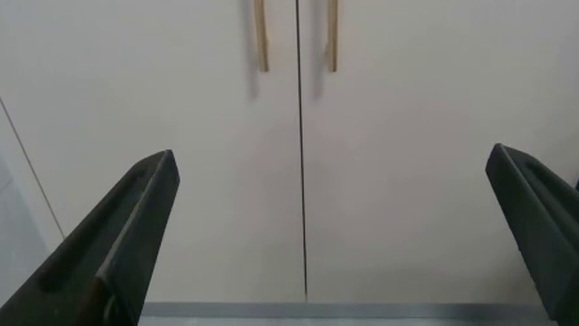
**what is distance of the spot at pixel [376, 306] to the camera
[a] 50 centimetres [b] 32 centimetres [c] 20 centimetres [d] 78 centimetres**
d

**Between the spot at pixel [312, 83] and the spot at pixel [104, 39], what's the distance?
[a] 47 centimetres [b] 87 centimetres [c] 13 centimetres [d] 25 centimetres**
d

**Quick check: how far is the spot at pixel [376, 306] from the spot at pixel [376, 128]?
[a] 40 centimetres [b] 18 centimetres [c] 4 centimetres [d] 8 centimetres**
a

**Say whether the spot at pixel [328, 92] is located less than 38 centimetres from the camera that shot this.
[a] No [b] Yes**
a

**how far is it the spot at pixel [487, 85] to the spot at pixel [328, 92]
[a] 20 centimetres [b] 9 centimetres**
a

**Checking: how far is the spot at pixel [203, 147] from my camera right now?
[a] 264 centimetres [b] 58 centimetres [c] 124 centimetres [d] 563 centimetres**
b

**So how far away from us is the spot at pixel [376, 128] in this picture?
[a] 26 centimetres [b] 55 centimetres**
b

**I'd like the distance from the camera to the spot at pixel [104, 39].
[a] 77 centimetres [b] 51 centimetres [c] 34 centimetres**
b

